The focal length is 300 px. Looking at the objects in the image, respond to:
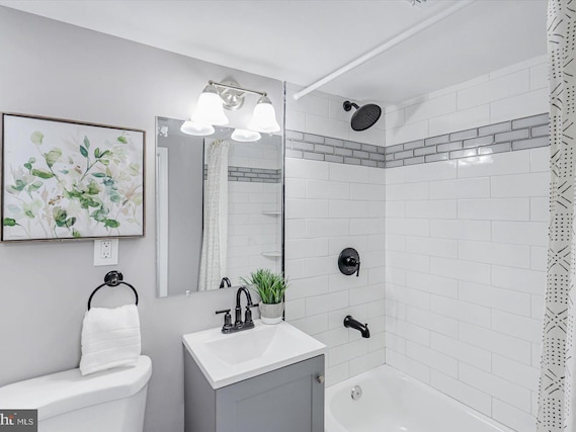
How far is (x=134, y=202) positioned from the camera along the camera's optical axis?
4.58 ft

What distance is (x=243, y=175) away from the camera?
5.63 ft

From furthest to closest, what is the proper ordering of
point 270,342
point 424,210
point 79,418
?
point 424,210, point 270,342, point 79,418

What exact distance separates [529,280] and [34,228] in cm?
227

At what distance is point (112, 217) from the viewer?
53.2 inches

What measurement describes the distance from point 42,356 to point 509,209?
2282 millimetres

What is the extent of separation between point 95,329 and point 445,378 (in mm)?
1975

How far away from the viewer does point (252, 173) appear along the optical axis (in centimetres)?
174

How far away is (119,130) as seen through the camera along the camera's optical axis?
1.37 metres

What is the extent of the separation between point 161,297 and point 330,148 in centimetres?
134

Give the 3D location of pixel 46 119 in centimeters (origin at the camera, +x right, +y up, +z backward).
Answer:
(-97, 39, -123)

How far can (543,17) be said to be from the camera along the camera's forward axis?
3.99ft

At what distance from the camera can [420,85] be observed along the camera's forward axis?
1891mm

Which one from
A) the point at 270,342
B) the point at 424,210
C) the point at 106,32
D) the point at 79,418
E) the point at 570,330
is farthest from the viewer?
the point at 424,210

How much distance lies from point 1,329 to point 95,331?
331mm

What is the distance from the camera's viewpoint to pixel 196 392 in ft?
4.44

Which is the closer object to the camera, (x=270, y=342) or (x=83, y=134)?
(x=83, y=134)

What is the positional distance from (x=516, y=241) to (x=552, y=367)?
112 cm

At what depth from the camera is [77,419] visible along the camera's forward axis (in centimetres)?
111

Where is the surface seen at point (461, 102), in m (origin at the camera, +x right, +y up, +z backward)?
(1.05, 0.69, -1.84)

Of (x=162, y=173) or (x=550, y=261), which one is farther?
(x=162, y=173)

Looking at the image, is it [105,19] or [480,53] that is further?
[480,53]

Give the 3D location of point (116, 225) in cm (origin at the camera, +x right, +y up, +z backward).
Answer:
(-76, -4, -136)
